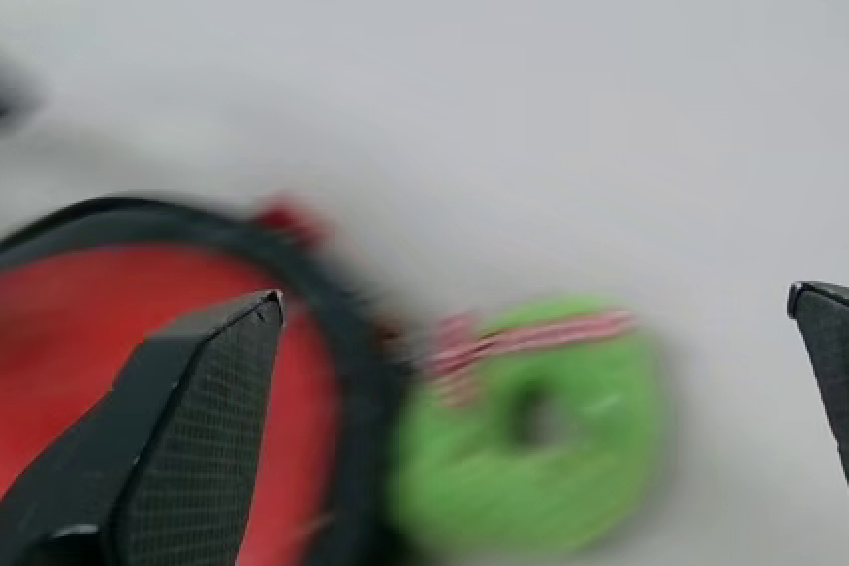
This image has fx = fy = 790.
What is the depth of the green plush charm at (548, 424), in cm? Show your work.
Real size ≈ 6.5 cm
Endpoints: (400, 422), (659, 427)
Size in the image = √((659 − 400)² + (427 − 422)²) = 259 px
Depth = focal length × real size / size in the image = 790 × 6.5 / 259 = 19.8 cm
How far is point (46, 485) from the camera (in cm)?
6.2
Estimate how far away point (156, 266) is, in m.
0.242
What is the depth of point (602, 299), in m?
0.239
